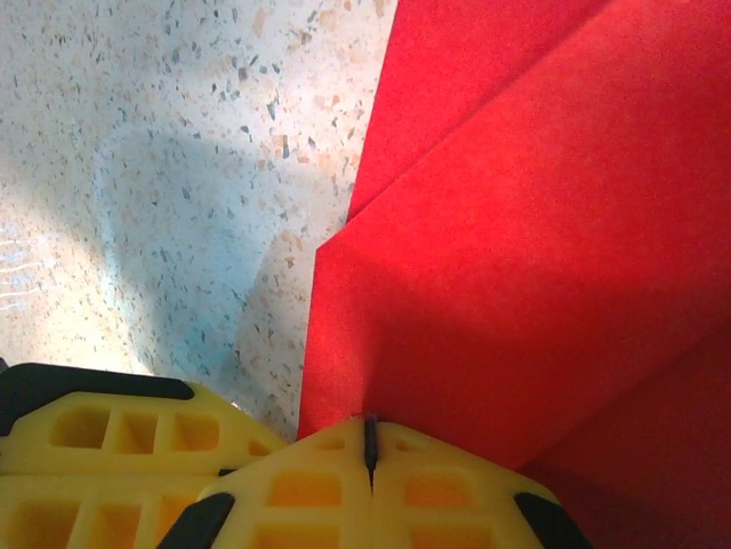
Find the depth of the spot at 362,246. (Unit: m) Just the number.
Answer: 0.083
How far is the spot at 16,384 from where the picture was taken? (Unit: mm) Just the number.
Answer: 96
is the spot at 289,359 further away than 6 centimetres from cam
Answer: yes
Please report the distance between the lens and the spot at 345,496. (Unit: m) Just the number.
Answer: 0.063
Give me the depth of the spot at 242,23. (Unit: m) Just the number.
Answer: 0.095
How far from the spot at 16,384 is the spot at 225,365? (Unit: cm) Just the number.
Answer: 4.9
